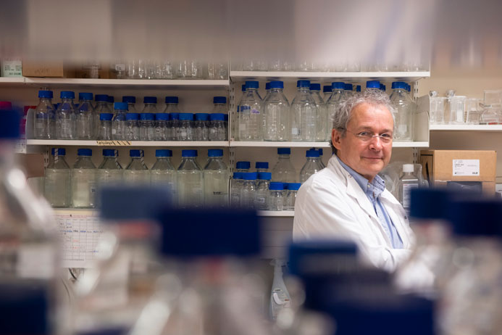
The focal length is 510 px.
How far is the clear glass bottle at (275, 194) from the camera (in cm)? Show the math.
Edge pixels: (276, 181), (276, 210)
Physical size: about 17.2 cm
Size in pixels = 210 - 181 = 29 px
Distance from the camera = focal length * physical size / size in pixels = 510 * 17.2 / 29 = 302.5 cm
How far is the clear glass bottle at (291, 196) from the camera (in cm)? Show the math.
Edge pixels: (293, 182), (285, 209)
Physical size: about 16.5 cm
Size in pixels = sqrt((293 - 285)^2 + (209 - 182)^2) = 28 px
Distance from the camera = focal length * physical size / size in pixels = 510 * 16.5 / 28 = 300.5 cm
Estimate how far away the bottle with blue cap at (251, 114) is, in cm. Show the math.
Edge pixels: (250, 80), (250, 140)
Physical size: about 35.3 cm
Size in pixels = 140 - 80 = 60 px
Distance from the camera = focal length * physical size / size in pixels = 510 * 35.3 / 60 = 300.1 cm
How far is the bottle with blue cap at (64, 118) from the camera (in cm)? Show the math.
Edge pixels: (66, 91), (66, 139)
Physical size: about 28.8 cm
Size in pixels = 139 - 91 = 48 px
Distance from the camera = focal length * physical size / size in pixels = 510 * 28.8 / 48 = 306.0 cm
